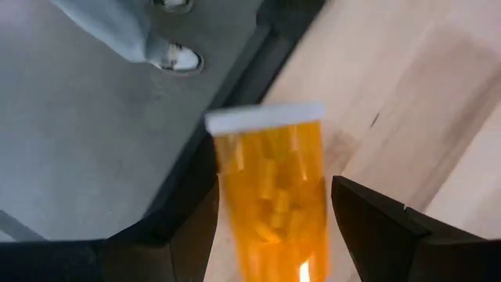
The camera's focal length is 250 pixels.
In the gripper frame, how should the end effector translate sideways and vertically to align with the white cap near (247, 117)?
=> Left 0.5in, then up 1.0in
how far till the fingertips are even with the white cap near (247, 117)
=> 0.4in
